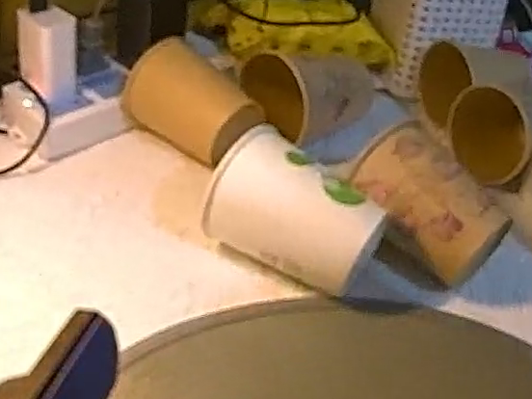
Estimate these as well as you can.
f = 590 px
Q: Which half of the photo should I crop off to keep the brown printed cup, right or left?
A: Left
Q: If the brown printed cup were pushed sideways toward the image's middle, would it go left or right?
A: Left
